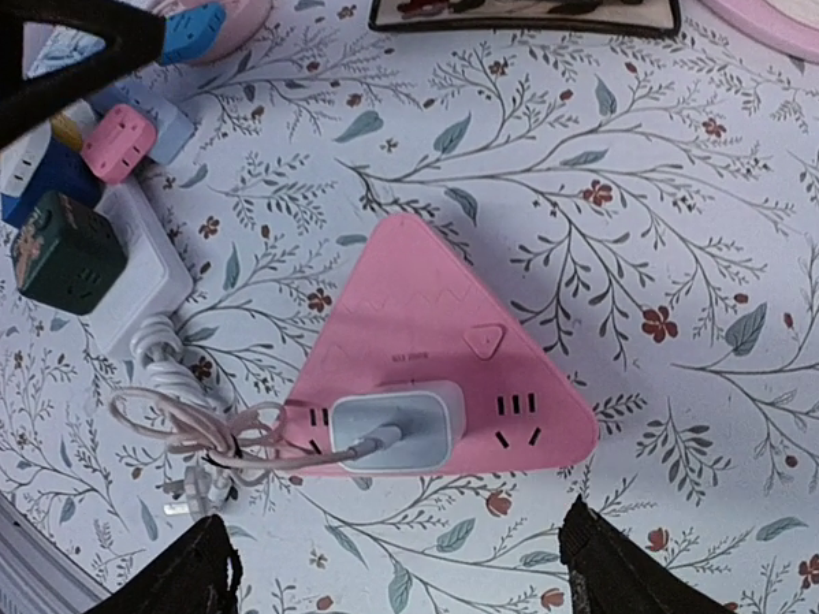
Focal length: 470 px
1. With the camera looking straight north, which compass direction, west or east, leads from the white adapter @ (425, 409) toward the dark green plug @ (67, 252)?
West
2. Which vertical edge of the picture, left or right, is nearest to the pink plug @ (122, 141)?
Left
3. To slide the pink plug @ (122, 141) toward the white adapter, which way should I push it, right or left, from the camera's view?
Right
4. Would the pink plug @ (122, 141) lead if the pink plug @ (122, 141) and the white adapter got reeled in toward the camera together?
No
